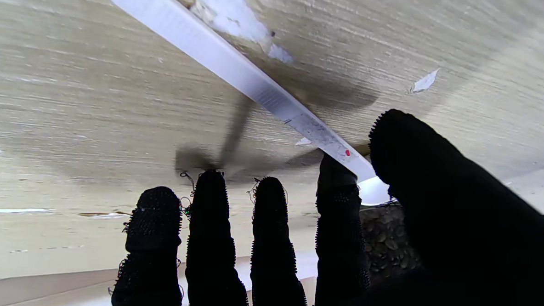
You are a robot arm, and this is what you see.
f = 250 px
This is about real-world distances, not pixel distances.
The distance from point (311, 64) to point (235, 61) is 2.5 centimetres.
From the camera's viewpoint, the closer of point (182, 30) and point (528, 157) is point (182, 30).
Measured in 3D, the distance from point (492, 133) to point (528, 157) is 9.5 centimetres.
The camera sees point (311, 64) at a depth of 8.3 centimetres.
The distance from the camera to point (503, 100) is 11.9 centimetres.
